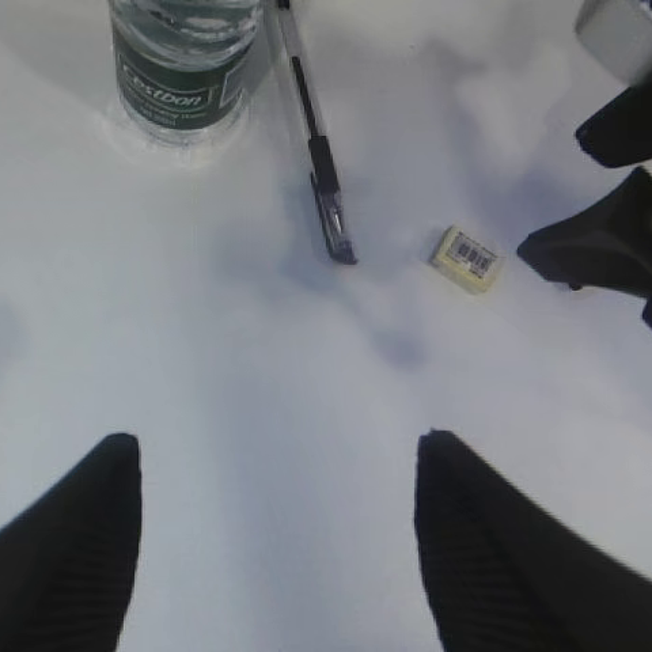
Which way would a fan aimed from the yellow eraser at the bottle @ [181, 50] push the air, right or left as seen by the camera?
left
Is it untrue that the yellow eraser is not right of the bottle @ [181, 50]?
yes
